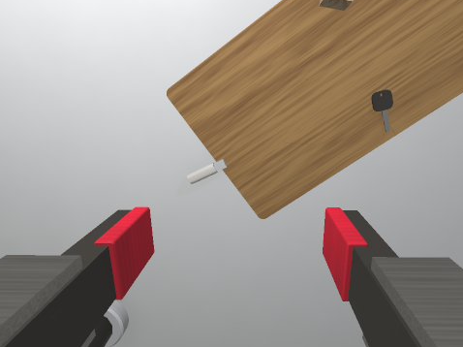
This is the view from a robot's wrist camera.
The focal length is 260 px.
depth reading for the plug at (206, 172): 358 millimetres
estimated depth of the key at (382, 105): 318 millimetres
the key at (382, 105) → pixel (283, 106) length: 129 millimetres
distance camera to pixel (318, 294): 409 millimetres
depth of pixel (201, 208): 387 millimetres
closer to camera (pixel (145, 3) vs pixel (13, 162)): pixel (145, 3)
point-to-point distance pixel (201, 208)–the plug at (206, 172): 61 millimetres
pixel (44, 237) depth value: 425 millimetres
